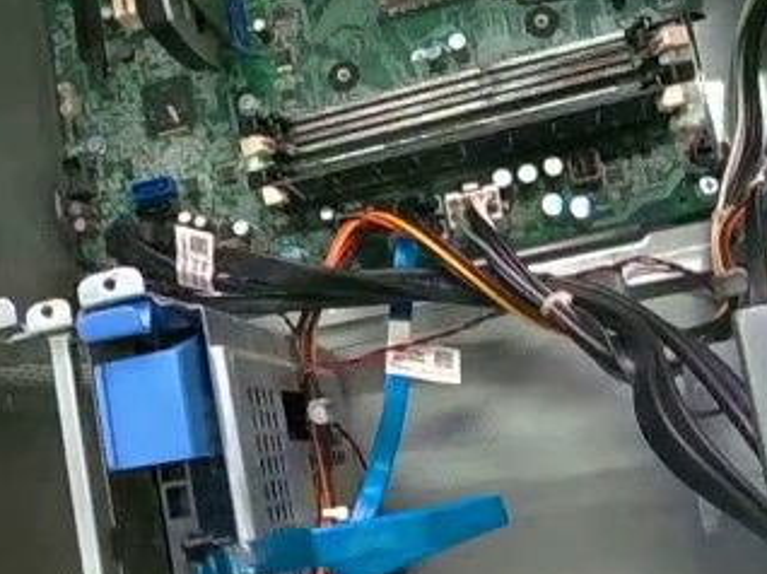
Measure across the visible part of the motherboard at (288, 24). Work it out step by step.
Physical span ≈ 25.4 cm
Endpoints: (49, 30), (688, 16)
Span in the image = √((688 - 49)² + (30 - 16)²) = 639 px
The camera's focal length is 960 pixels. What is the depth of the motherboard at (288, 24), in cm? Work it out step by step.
Depth = focal length · physical span / span in the image = 960 · 25.4 / 639 = 38.2 cm
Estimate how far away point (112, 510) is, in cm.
23.8
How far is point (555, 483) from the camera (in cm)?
36.2
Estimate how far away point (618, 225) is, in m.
0.342
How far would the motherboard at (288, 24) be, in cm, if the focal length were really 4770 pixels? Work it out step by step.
Depth = focal length · physical span / span in the image = 4770 · 25.4 / 639 = 189.6 cm
